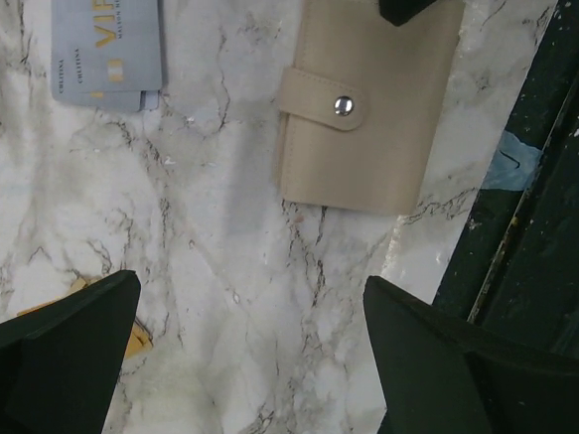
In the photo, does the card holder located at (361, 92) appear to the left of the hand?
No.
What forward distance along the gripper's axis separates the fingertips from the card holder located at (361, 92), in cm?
Approx. 9.8 centimetres.
